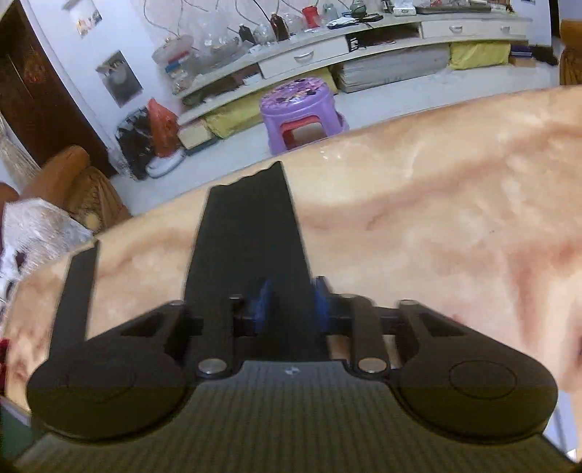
how much farther the spot at <148, 120> is than the spot at <380, 20>: 50.3 cm
nearer item, the spot at <328, 119> vs the spot at <236, 154>: the spot at <328, 119>
point-to-point distance the spot at <148, 271>–the spot at <148, 120>: 171.9 cm
proximity winner the spot at <505, 113> vs the spot at <276, 142>: the spot at <505, 113>
the spot at <328, 119> distance from the spot at <505, 113>: 67.8 cm
Euclidean distance the spot at <276, 142> to the spot at <236, 154>: 51.0 cm
